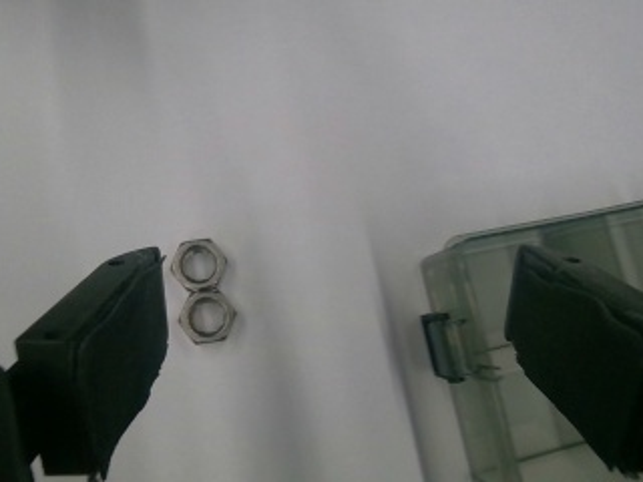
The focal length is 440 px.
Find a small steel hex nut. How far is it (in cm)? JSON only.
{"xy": [197, 334], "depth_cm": 17.5}
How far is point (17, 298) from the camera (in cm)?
17.5
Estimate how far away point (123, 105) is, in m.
0.195
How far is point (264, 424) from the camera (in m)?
0.181
